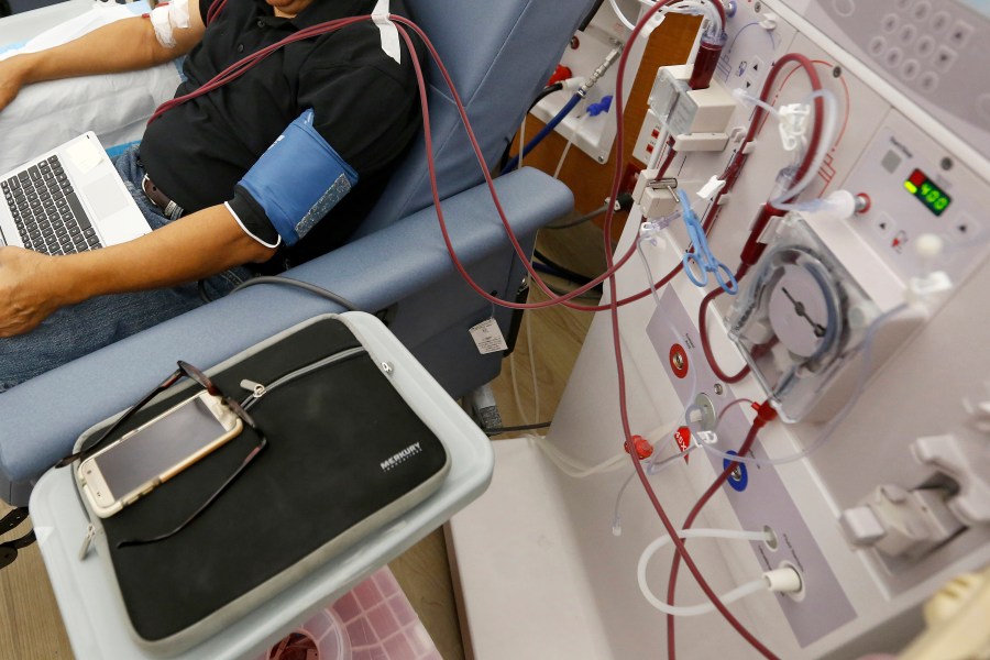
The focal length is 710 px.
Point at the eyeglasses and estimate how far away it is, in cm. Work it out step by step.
Pixel: (141, 404)
Edges: (55, 465), (240, 404)
Size in pixels = √((240 - 55)² + (465 - 404)²) = 195 px
Real size ≈ 16.8 cm
Distance from the camera = focal length × real size / size in pixels = 710 × 16.8 / 195 = 61.2 cm
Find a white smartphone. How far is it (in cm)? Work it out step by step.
Pixel: (155, 453)
Edges: (85, 495), (230, 409)
Size in pixels = √((230 - 85)² + (495 - 409)²) = 169 px
Real size ≈ 13.9 cm
Distance from the camera = focal length × real size / size in pixels = 710 × 13.9 / 169 = 58.4 cm
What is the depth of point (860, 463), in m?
0.515
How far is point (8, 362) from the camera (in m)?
0.820
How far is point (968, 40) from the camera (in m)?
0.430
